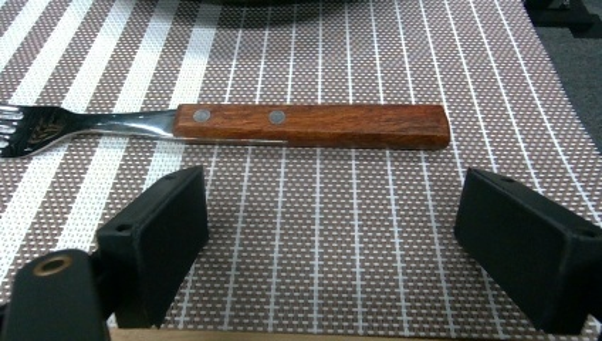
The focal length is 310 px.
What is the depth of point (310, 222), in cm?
10.2
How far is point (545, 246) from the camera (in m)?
0.062
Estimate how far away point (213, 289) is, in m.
0.092
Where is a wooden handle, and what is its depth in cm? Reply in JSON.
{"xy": [364, 125], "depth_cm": 10.7}
